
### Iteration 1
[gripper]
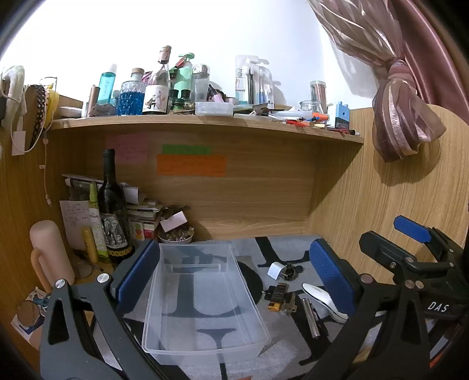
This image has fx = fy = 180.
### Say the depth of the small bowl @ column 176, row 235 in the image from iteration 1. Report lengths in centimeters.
46.5

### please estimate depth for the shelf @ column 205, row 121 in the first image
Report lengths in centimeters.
29.4


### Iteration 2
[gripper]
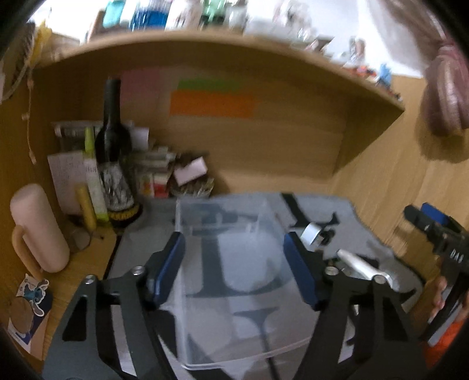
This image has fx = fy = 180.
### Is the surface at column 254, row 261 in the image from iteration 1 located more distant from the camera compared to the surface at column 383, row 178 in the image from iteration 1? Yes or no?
Yes

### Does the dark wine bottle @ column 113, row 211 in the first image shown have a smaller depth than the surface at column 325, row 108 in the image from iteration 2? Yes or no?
Yes

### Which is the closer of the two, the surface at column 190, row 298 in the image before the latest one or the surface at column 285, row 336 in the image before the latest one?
surface at column 285, row 336 in the image before the latest one

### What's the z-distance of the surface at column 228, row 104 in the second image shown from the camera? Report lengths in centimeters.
41.0

